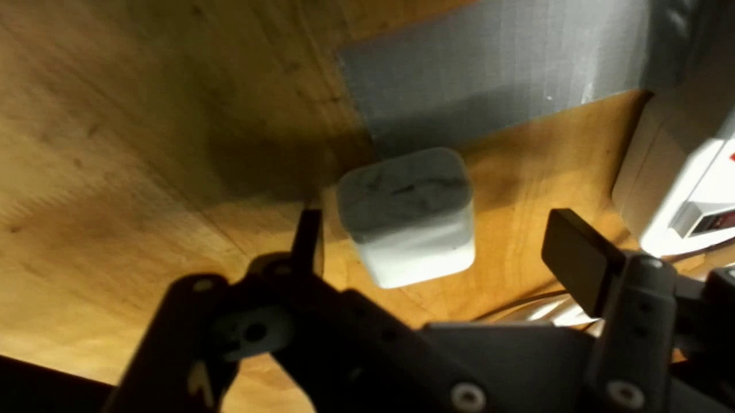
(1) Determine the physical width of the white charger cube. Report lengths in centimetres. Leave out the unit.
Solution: 3.8
